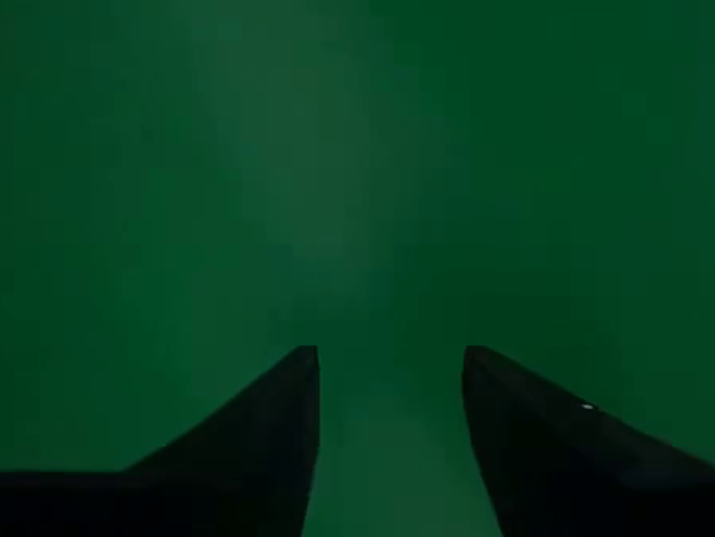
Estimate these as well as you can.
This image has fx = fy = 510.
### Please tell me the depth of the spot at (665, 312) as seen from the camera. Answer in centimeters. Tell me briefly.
Depth: 15.7 centimeters.

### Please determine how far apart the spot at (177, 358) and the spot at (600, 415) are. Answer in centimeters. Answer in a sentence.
It's about 14.4 centimeters.

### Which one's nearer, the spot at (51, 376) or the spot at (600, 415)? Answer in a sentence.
The spot at (600, 415) sits closer.

